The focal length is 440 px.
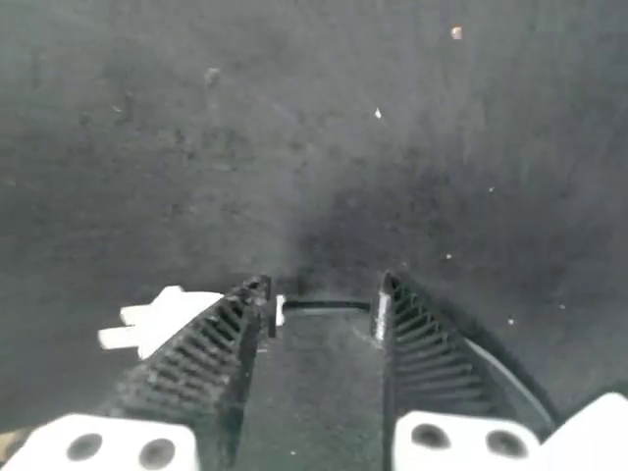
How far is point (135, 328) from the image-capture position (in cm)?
14.9

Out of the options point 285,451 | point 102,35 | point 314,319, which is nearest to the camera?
point 102,35

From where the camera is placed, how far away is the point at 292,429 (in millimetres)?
158

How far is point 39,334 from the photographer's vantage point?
154 mm

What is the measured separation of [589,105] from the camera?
11.0cm

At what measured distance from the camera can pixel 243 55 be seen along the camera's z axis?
11.4 centimetres

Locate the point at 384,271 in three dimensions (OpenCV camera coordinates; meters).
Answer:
(0.022, 0.013, 0.132)

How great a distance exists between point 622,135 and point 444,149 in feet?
0.14

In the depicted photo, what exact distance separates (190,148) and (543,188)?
0.315ft

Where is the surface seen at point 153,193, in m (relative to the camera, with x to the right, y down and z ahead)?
(-0.045, -0.010, 0.131)

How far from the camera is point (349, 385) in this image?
0.15 m

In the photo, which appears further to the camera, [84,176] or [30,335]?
[30,335]

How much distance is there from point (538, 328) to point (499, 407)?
0.06 meters

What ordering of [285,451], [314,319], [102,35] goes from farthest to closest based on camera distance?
[285,451]
[314,319]
[102,35]

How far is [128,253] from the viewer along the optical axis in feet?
0.46

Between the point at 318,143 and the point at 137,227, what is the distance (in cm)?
6.1

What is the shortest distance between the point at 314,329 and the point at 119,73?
0.09 m

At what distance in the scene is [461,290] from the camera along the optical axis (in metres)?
0.13

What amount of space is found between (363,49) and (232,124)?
39 mm

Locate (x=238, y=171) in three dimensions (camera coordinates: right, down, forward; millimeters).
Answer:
(-20, -16, 125)

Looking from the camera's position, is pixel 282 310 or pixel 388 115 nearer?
pixel 388 115

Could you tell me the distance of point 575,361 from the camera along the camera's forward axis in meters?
0.14
